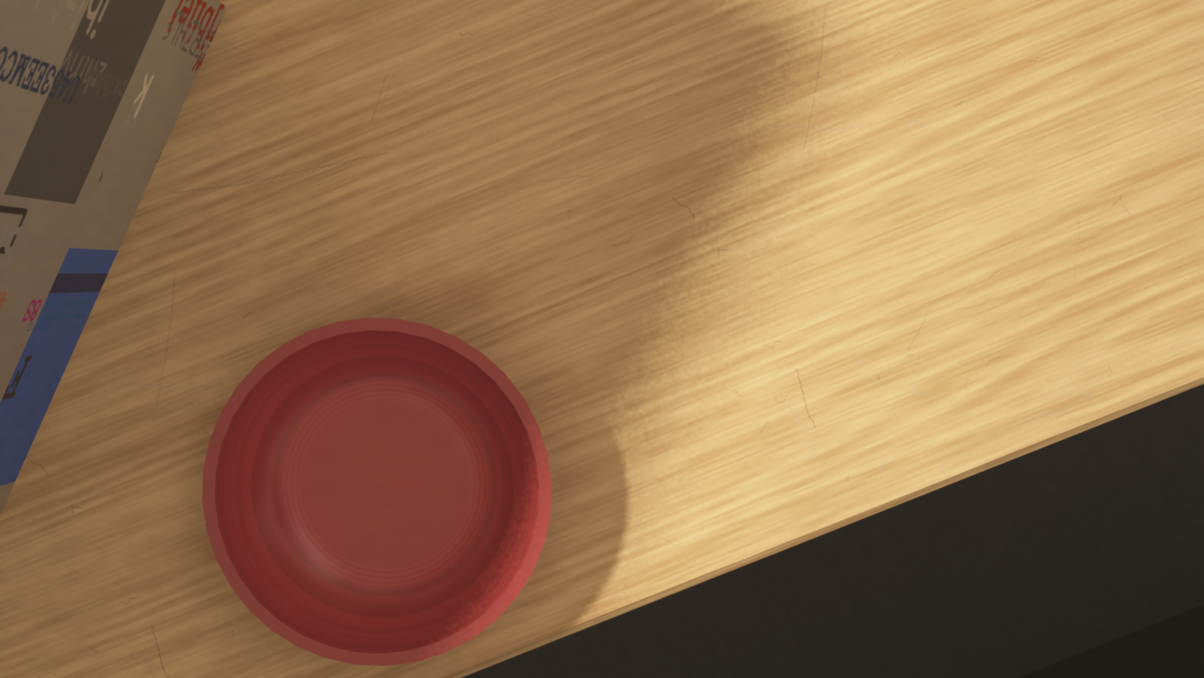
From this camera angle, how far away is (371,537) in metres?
0.423

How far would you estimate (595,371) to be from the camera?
1.395 ft

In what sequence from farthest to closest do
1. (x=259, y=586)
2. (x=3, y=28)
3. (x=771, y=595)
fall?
(x=771, y=595), (x=259, y=586), (x=3, y=28)

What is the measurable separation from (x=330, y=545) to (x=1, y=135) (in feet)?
0.479

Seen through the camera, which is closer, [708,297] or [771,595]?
[708,297]

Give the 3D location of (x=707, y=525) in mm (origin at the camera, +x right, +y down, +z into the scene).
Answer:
(26, 47, 427)

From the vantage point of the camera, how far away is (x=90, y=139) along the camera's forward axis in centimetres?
36.6

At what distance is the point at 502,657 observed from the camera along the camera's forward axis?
42.9cm

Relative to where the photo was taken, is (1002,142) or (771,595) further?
(771,595)

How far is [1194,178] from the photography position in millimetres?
424

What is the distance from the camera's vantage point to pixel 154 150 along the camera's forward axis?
0.415 meters

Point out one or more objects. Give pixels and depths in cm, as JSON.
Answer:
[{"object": "bowl", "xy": [377, 491], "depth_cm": 42.2}]

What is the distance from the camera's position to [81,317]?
1.371 ft

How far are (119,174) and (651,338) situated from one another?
13.3 cm

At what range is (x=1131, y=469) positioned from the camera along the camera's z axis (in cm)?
103.9

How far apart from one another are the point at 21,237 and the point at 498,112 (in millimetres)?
123

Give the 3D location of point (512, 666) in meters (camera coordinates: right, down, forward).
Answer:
(-0.054, 0.200, 1.044)

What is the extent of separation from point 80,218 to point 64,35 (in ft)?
0.222
